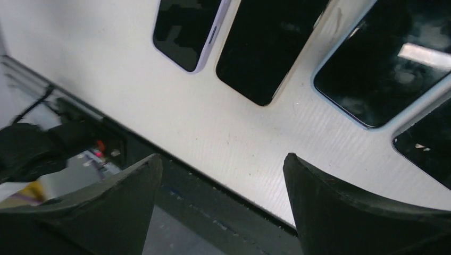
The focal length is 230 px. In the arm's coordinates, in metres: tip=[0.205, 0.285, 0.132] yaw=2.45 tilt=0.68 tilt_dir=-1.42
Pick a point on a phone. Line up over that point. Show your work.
Phone: pixel (190, 18)
Spot straight below the gripper: (279, 106)
Offset right in the picture ~ -0.102 m
Offset up in the picture ~ 0.082 m
Picture right, in the arm's axes = (cos(yaw), sin(yaw)) = (cos(2.45), sin(2.45)) = (-0.770, 0.638)
Picture up, in the arm's axes = (-sin(yaw), cos(yaw)) = (-0.638, -0.770)
Move = offset right * picture right + offset up * picture up = -0.102 * (-0.770, 0.638) + 0.082 * (-0.638, -0.770) = (0.026, -0.128) m
Goal = tip + move = (0.205, 0.285) + (0.026, -0.128) = (0.231, 0.157) m
Distance to move = sqrt(0.026**2 + (-0.128)**2) = 0.131 m
Already lined up (within 0.02 m)? 0.131 >= 0.02, so no
